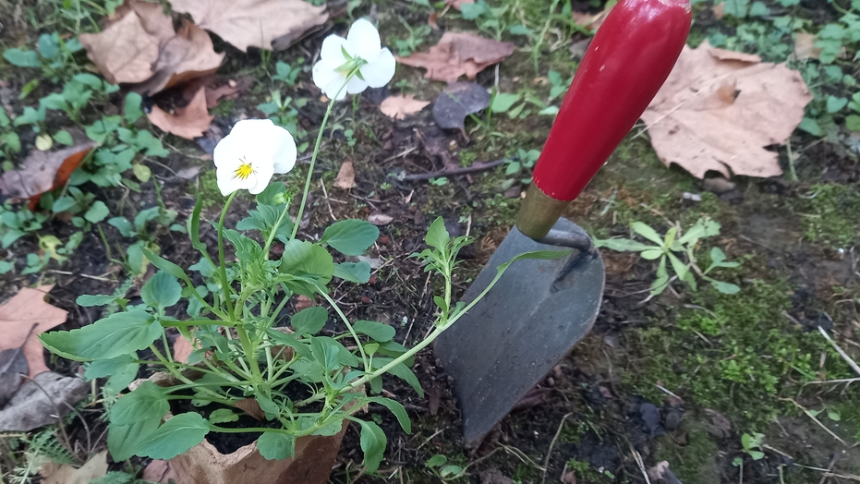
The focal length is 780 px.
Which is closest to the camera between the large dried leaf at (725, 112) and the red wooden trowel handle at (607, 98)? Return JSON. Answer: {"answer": "red wooden trowel handle"}
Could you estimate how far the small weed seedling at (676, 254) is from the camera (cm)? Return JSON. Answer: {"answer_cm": 50.9}
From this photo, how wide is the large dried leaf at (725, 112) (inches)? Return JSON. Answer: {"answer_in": 4.6}
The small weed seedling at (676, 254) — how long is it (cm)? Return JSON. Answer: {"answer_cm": 9.3}
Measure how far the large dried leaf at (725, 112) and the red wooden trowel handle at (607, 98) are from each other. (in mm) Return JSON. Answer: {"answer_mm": 285}
